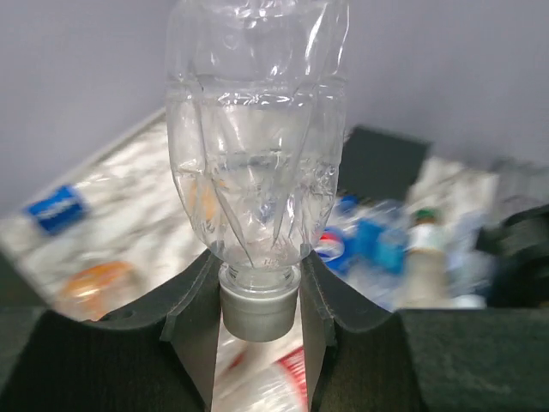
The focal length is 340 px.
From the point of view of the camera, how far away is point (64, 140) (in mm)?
645

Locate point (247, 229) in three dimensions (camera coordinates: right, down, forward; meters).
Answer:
(-0.009, 0.006, 0.099)

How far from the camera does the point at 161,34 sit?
756mm

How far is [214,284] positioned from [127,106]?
29.41 inches

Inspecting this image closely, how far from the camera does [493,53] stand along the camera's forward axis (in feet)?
1.791

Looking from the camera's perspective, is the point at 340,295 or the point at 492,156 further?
the point at 492,156

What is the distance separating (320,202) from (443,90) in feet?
2.076

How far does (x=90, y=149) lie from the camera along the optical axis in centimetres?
69.9

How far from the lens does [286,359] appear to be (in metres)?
0.393

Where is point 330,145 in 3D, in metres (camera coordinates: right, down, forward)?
(0.017, -0.020, 0.106)

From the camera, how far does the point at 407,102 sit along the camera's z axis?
0.671 metres

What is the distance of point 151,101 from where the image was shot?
0.795 meters

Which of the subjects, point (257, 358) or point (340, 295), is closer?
point (340, 295)

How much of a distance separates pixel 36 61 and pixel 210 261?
640mm

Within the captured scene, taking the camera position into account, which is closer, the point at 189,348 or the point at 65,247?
the point at 189,348

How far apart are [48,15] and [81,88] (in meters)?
0.125

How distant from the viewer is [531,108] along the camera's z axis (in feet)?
1.882

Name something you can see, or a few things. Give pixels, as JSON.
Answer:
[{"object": "clear bottle", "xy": [256, 145]}]
